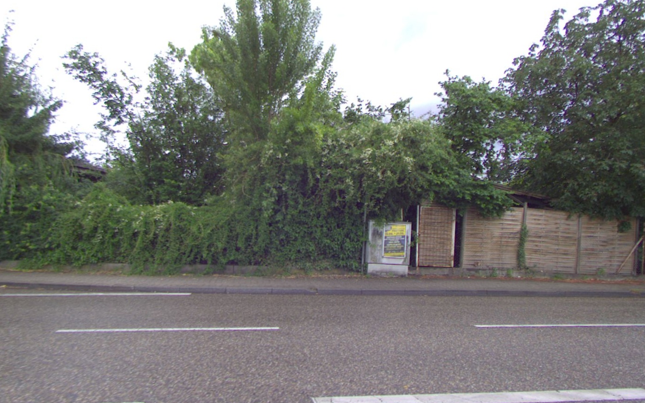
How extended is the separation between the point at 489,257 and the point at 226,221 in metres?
7.54

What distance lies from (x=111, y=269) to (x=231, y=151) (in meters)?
4.44

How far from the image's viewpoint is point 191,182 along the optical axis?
53.1ft

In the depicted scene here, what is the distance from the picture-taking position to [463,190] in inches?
507

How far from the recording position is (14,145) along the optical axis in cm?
1271

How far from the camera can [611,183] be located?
14.2 metres

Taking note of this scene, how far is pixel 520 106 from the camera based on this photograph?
15.9m

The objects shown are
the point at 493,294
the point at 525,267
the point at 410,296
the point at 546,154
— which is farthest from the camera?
the point at 546,154

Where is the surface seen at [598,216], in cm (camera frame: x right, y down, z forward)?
(804, 44, 1455)

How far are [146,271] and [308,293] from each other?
4528mm

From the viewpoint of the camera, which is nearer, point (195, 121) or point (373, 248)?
point (373, 248)

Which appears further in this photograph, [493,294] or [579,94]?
[579,94]

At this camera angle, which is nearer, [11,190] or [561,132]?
[11,190]

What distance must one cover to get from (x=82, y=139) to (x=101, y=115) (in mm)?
2275

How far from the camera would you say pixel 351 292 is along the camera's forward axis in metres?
10.2

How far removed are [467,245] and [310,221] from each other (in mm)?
4653

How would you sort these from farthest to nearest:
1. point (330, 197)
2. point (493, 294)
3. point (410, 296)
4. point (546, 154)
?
point (546, 154)
point (330, 197)
point (493, 294)
point (410, 296)

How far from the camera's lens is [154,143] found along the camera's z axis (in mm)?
16958

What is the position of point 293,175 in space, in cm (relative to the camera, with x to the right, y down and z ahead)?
(-75, -63, 1177)

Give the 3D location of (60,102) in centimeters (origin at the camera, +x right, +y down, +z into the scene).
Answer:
(-678, -248, 1149)

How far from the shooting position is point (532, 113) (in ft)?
50.2

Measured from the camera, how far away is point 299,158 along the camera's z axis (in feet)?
38.0

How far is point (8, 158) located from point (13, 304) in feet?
21.3
